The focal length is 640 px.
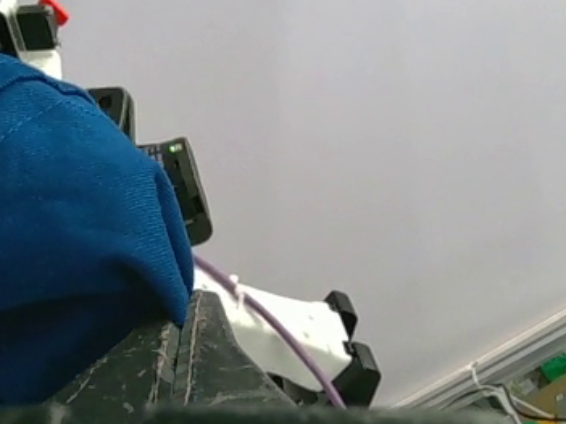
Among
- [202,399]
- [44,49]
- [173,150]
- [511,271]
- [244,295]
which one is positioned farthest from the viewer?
[511,271]

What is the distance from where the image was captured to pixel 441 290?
0.93 metres

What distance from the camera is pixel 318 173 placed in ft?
2.83

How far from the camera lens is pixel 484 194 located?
0.87 m

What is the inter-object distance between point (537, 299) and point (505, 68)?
33.0cm

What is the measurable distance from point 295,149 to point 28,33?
543 millimetres

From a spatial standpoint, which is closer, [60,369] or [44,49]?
[60,369]

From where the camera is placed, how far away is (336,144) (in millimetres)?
848

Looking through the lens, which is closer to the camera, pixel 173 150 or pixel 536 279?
pixel 173 150

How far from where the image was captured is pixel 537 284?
917 mm

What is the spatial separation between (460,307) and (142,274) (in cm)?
87.3

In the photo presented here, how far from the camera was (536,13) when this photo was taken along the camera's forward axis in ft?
2.59

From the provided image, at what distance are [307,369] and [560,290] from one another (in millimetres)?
533

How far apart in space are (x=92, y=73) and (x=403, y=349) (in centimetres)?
59.6

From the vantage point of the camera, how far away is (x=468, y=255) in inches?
35.57

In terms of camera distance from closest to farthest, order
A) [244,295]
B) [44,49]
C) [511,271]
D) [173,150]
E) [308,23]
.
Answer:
[44,49]
[173,150]
[244,295]
[308,23]
[511,271]

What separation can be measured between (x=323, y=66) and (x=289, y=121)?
0.266 ft

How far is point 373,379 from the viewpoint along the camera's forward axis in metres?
0.53

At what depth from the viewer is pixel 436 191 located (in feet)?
2.85

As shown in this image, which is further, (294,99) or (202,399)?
(294,99)

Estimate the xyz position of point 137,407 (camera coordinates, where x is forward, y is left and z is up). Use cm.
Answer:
(7.7, 1.8, -2.5)

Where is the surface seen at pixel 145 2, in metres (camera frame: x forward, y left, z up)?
(0.786, 0.172, 0.263)

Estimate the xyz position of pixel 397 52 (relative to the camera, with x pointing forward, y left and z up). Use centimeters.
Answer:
(80.6, -13.9, 19.7)
